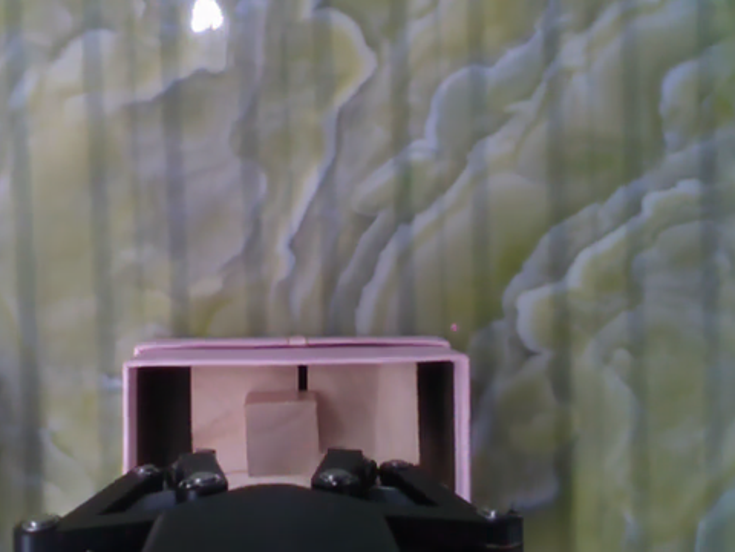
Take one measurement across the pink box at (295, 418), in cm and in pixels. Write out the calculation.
Real size ≈ 14.5 cm
Edge pixels: (124, 418), (469, 418)
Size in pixels = 469 - 124 = 345 px
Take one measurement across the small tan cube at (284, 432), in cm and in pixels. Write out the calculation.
Real size ≈ 3.1 cm
Edge pixels: (246, 434), (318, 431)
Size in pixels = √((318 - 246)² + (434 - 431)²) = 72 px
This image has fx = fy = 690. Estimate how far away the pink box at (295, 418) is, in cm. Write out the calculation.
Depth = focal length · real size / size in pixels = 690 · 14.5 / 345 = 29.0 cm
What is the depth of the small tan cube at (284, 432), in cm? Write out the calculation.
Depth = focal length · real size / size in pixels = 690 · 3.1 / 72 = 29.7 cm
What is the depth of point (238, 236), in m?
0.361
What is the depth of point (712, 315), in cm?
36.4
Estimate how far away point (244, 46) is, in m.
0.360
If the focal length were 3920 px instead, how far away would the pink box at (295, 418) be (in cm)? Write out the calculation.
Depth = focal length · real size / size in pixels = 3920 · 14.5 / 345 = 164.8 cm
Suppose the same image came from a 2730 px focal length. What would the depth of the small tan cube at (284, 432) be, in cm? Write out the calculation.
Depth = focal length · real size / size in pixels = 2730 · 3.1 / 72 = 117.5 cm
